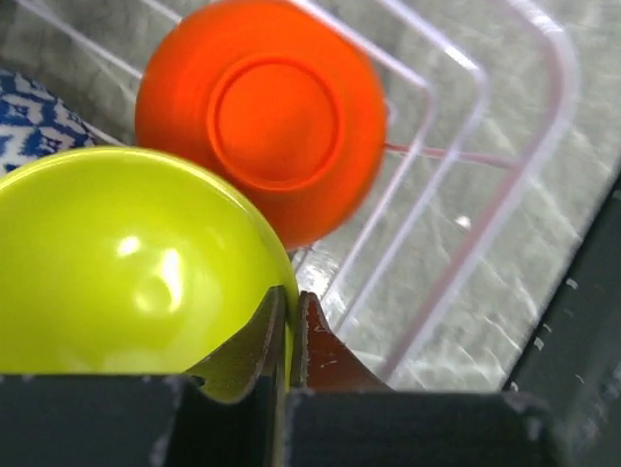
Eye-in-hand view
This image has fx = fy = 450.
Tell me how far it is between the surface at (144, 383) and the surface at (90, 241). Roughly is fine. ~6 in
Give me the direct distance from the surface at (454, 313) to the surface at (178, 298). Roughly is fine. ~6 in
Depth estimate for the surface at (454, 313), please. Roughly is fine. ~10 in
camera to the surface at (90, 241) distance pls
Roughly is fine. ~6 in
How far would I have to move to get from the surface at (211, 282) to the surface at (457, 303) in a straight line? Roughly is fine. ~6 in
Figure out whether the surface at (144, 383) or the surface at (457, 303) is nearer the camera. the surface at (144, 383)
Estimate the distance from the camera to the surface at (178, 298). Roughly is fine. ~7 in
